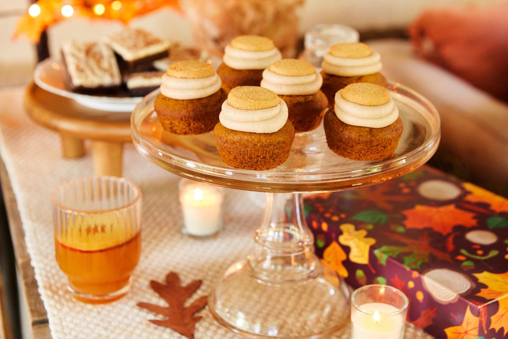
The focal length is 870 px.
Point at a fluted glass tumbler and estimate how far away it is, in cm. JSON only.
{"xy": [97, 235], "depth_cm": 73.6}
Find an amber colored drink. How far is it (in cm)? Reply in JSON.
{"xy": [99, 267], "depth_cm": 74.4}
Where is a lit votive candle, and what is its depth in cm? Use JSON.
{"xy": [201, 208], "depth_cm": 84.7}
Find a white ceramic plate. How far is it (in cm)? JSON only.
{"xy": [59, 87], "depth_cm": 95.0}
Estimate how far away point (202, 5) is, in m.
1.148
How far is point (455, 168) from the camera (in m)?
1.104
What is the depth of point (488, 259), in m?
0.741
